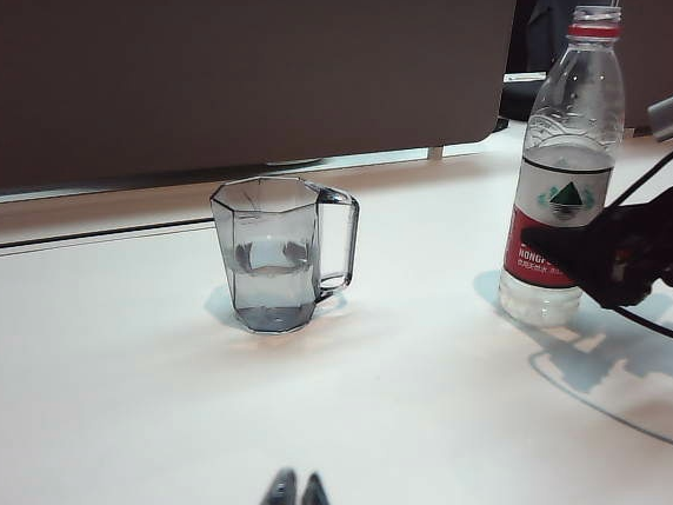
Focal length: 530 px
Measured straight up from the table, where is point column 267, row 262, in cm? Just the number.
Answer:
6.3
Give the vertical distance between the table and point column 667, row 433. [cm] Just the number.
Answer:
0.0
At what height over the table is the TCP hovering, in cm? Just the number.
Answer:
16.0
